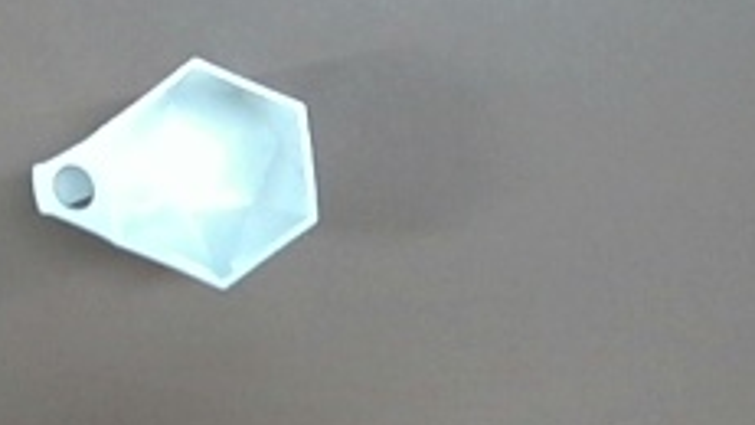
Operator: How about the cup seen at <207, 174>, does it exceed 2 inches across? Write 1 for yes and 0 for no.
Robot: 1
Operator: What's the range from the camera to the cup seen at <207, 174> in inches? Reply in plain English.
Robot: Seen from the camera, the cup seen at <207, 174> lies at a depth of 21.1 inches.
